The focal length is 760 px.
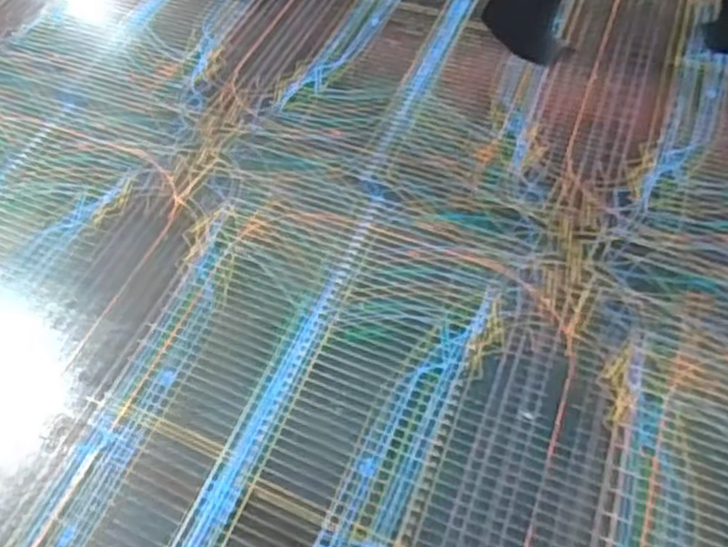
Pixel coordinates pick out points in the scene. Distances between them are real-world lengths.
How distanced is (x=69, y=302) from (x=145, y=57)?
1.196 ft

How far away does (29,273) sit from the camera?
0.667m

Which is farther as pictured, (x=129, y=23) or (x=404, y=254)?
(x=129, y=23)

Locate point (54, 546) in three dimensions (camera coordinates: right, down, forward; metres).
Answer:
(-0.226, 0.201, 0.530)

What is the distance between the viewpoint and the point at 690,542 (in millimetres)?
598

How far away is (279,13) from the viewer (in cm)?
93.6

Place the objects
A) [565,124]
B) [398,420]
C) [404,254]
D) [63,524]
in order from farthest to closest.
[565,124] > [404,254] > [398,420] > [63,524]

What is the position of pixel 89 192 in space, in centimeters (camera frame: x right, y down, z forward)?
(-27.9, -8.2, 73.2)

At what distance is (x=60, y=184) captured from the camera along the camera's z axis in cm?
73.5

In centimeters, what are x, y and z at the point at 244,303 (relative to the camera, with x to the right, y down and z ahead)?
(-10.9, 2.7, 67.6)

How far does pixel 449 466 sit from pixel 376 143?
0.355m

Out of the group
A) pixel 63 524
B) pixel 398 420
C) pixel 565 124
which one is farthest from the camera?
pixel 565 124

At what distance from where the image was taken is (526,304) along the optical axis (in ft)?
2.326

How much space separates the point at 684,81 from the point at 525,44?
0.551 ft

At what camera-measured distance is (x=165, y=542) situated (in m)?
0.544

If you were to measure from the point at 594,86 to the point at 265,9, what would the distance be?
0.392 m

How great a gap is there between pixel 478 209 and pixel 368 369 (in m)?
0.213

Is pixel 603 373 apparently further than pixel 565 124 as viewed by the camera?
No

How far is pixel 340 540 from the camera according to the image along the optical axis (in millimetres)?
563

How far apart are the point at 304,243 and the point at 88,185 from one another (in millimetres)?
233

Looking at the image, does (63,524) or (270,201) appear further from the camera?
(270,201)

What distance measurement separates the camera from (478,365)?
66.6cm

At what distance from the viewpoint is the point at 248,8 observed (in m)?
0.937
